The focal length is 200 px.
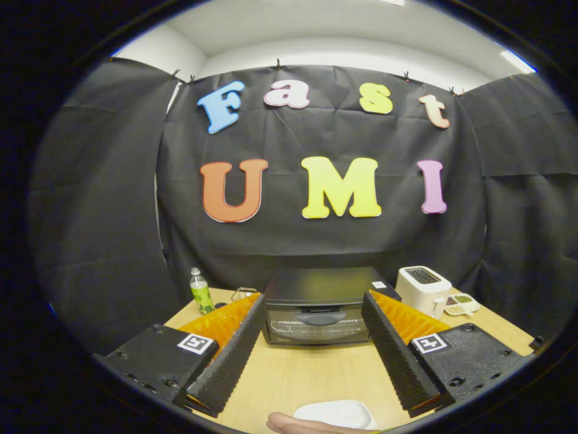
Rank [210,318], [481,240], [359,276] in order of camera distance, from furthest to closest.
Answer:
[481,240]
[359,276]
[210,318]

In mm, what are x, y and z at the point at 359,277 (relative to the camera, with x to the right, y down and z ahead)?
(190, 191, 494)

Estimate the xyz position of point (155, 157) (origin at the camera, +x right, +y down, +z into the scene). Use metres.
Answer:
(-0.666, -0.335, 0.760)

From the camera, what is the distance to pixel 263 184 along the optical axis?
2.718ft

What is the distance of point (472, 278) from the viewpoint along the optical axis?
2.323 feet

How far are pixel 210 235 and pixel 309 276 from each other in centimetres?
51.3

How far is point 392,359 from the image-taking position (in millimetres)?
62

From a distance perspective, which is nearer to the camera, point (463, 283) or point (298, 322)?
point (298, 322)

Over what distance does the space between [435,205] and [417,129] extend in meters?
0.481

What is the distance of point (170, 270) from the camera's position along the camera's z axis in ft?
2.777

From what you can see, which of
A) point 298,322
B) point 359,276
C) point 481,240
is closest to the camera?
point 298,322

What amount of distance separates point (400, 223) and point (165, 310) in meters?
1.221

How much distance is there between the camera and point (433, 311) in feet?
1.285

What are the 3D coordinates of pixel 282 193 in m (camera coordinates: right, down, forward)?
(-0.030, -0.111, 0.820)

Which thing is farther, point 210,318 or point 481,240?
point 481,240

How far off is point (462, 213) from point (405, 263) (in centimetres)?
45.8

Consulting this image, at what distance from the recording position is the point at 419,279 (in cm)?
47.6

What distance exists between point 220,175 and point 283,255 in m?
0.492

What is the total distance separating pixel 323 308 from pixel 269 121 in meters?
0.908

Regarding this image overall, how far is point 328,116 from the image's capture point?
0.841 meters

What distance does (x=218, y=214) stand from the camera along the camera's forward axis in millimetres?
825

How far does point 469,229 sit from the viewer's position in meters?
0.719
